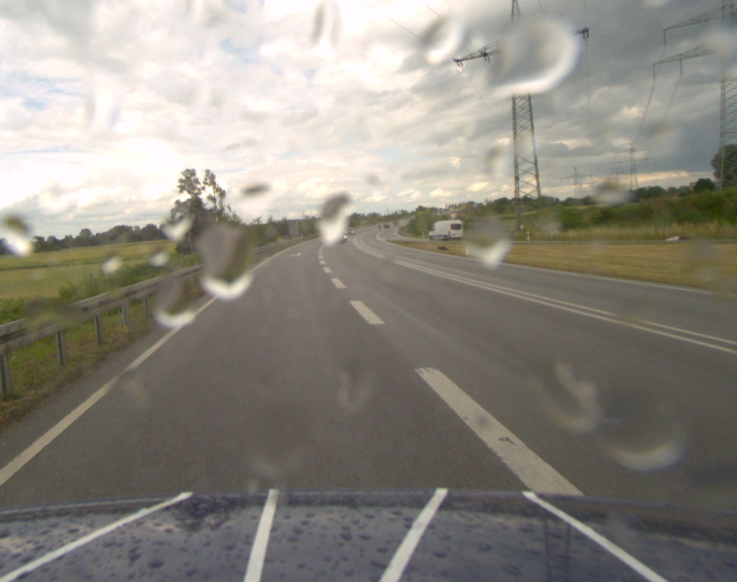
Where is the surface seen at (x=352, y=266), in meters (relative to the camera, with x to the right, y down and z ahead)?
(-1.10, -1.22, 24.74)

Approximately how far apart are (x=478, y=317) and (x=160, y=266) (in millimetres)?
25188

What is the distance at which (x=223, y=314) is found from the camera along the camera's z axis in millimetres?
10484

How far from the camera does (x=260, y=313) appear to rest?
34.8ft

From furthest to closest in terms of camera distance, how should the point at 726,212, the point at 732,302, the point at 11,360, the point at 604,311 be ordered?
the point at 726,212 → the point at 732,302 → the point at 604,311 → the point at 11,360

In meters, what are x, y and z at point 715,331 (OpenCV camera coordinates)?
(5.14, 0.56, 8.94)

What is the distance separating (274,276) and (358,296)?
23.7ft

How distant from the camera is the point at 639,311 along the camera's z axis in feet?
36.0

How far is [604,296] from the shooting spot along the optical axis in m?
13.1

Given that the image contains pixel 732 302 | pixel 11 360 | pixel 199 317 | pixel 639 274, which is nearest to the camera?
pixel 11 360

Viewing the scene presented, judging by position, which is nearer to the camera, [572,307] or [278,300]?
[572,307]

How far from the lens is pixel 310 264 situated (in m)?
27.2

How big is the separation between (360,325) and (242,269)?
1614 centimetres

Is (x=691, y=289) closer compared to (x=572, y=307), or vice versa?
(x=572, y=307)

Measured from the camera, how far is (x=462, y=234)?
63703 mm

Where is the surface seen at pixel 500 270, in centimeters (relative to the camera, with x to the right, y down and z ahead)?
(489, -88, 2114)

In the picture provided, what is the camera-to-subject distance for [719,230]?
47604mm

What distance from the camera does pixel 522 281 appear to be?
16.7 metres

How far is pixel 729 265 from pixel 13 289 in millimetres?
45475

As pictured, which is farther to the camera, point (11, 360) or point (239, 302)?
point (239, 302)

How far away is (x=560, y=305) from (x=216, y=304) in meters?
7.80

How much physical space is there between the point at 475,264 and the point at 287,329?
56.6ft

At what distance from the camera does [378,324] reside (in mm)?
9312
